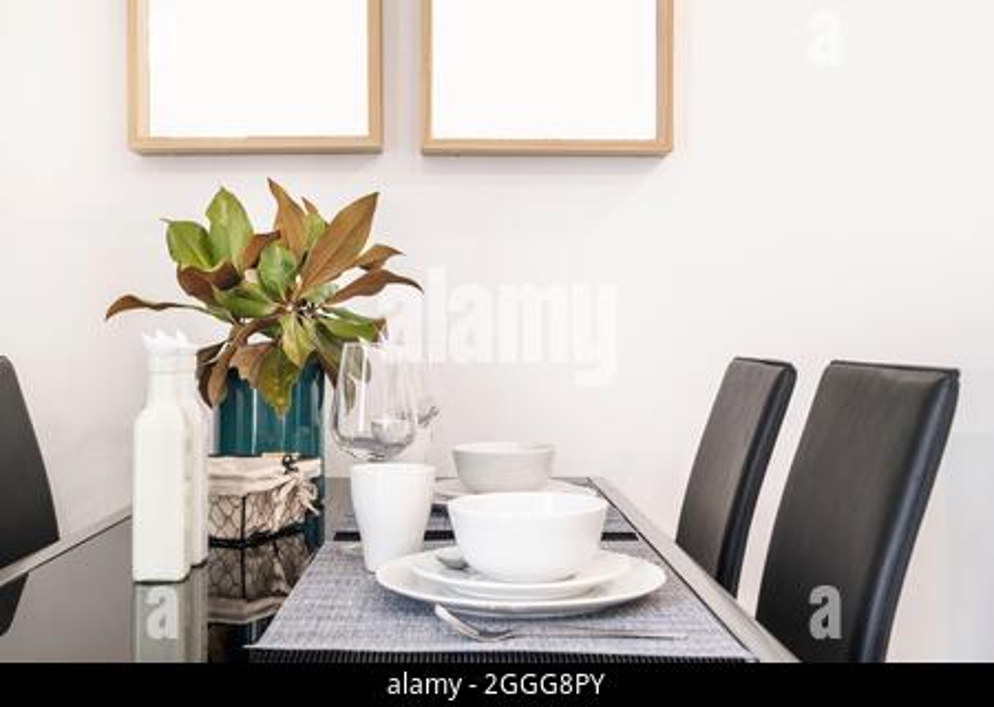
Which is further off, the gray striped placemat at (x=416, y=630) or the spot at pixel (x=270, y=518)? the spot at pixel (x=270, y=518)
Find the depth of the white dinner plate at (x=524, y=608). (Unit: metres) roughly 1.37 metres
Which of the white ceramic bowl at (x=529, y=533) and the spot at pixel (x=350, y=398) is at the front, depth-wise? the white ceramic bowl at (x=529, y=533)
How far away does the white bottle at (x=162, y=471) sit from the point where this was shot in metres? roughly 1.54 metres
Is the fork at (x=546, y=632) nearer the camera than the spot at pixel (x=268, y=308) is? yes
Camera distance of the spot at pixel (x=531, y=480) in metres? roughly 2.02 metres
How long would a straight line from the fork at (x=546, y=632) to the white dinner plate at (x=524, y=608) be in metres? roughly 0.03 metres
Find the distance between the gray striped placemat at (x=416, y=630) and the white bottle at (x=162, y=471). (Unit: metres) roughly 0.34 metres
